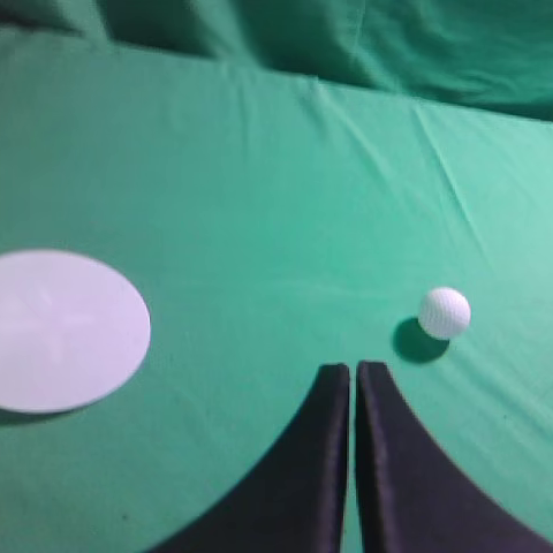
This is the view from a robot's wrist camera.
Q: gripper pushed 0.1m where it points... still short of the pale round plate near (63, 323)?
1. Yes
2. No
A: 1. Yes
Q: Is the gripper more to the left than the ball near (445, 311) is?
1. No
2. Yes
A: 2. Yes
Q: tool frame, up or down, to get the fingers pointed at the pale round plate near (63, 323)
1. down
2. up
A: 1. down
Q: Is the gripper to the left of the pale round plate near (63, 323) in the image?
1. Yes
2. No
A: 2. No
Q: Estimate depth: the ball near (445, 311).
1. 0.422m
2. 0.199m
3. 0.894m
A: 1. 0.422m
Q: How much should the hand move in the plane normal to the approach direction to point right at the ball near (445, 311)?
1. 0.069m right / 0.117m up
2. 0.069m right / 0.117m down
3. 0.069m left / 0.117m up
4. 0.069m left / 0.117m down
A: 2. 0.069m right / 0.117m down
